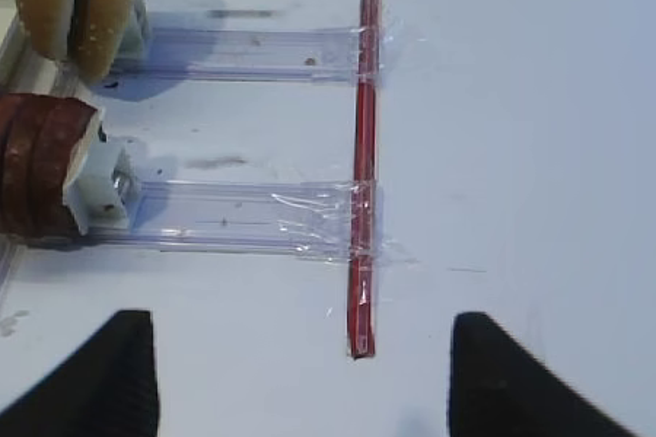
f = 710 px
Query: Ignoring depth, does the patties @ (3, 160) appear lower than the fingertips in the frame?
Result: no
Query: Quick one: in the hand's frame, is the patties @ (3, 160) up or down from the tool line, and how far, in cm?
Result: down by 3.1 cm
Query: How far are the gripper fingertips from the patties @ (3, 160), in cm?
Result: about 21.8 cm
